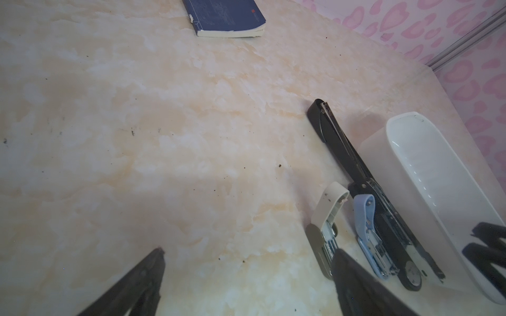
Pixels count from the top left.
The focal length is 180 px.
Input: Suppose a grasp at the current spot misses the blue book. Seen from the camera, which side of the empty grasp is the blue book on, left or right?
Output: left
Input: If I pad the canvas so the white tray at x=440, y=201 ends up centred, which side needs the extra padding, left or right?
Output: right
